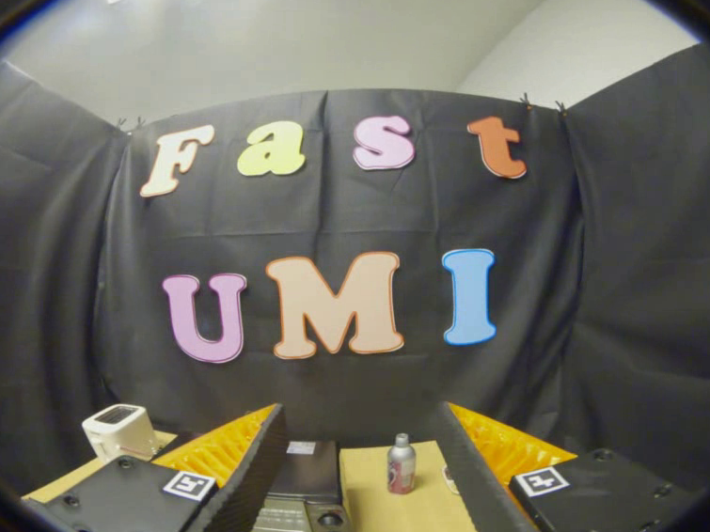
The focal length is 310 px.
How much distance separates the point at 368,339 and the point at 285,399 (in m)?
0.312

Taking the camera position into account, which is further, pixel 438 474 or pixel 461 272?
pixel 461 272

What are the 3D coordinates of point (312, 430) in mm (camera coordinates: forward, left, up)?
(768, 129, -540)

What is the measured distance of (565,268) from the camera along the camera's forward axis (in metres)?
0.812

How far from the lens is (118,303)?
82.4 centimetres

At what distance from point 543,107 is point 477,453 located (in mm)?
1350

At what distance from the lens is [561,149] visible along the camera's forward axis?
870mm

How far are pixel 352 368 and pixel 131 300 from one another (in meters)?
0.769

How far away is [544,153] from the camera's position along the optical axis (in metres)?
0.872

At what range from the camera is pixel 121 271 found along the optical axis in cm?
84.3

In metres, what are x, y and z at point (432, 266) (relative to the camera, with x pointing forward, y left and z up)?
(0.823, -0.210, 0.000)

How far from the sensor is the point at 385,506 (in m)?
0.464

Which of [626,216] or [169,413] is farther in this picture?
[169,413]

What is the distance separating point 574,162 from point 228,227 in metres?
1.206

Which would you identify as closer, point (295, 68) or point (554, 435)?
point (554, 435)

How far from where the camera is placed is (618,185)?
0.655 m

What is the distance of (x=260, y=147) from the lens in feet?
2.980
